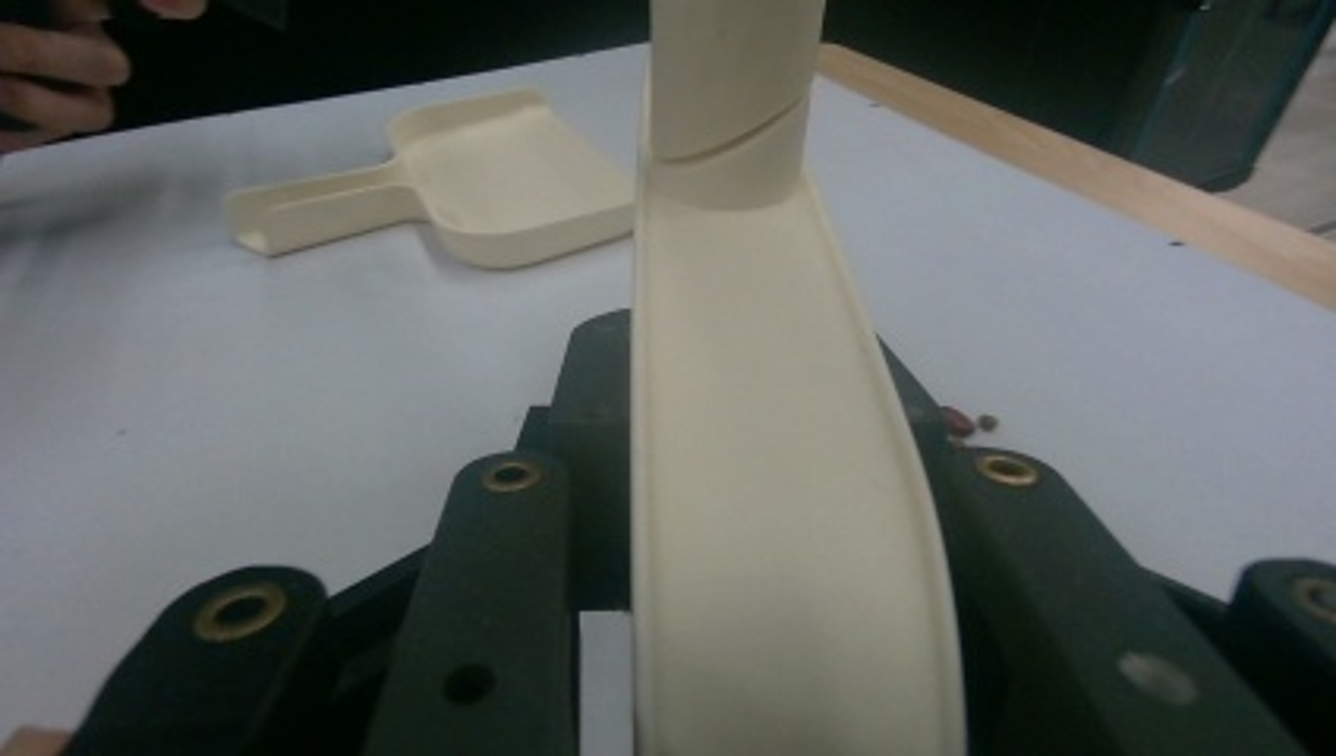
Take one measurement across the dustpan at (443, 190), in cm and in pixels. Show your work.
Actual span ≈ 18.6 cm
Endpoints: (230, 228), (608, 162)
Span in the image = √((608 − 230)² + (228 − 162)²) = 384 px
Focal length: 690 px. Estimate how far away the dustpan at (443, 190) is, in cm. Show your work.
Depth = focal length × actual span ÷ span in the image = 690 × 18.6 ÷ 384 = 33.4 cm
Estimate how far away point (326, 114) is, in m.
0.45
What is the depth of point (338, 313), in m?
0.28
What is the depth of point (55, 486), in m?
0.21
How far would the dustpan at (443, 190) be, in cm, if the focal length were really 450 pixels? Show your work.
Depth = focal length × actual span ÷ span in the image = 450 × 18.6 ÷ 384 = 21.8 cm
